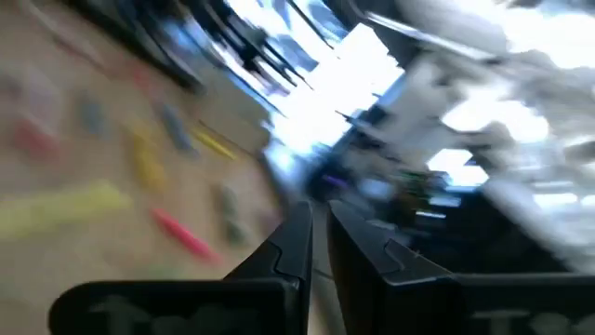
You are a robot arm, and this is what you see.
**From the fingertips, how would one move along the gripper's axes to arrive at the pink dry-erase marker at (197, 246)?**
121 millimeters to the left, 149 millimeters down, 190 millimeters forward

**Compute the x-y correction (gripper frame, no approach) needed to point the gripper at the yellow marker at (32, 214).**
218 millimeters to the left, 64 millimeters down

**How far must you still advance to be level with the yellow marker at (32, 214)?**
111 millimeters

